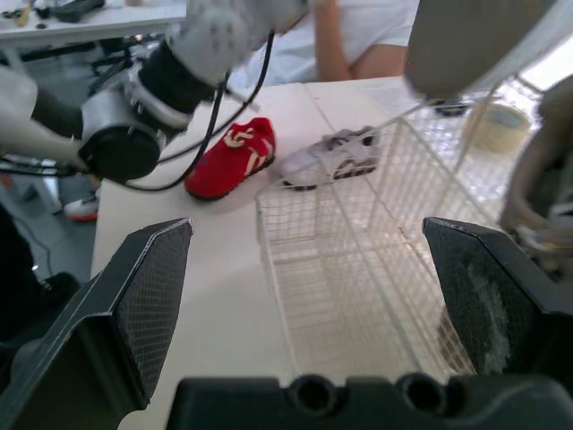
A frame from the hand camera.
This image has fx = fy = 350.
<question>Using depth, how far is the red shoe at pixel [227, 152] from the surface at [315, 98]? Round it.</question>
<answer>30 cm.</answer>
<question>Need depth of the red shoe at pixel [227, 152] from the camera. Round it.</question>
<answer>49 cm.</answer>
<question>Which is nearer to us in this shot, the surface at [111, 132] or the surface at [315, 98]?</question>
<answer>The surface at [111, 132].</answer>
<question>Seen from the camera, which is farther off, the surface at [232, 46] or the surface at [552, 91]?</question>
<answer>The surface at [232, 46].</answer>
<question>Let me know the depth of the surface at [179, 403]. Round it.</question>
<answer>5 cm.</answer>
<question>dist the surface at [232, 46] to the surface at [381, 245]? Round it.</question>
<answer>29 cm.</answer>
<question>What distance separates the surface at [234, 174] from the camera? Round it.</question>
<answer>48 cm.</answer>
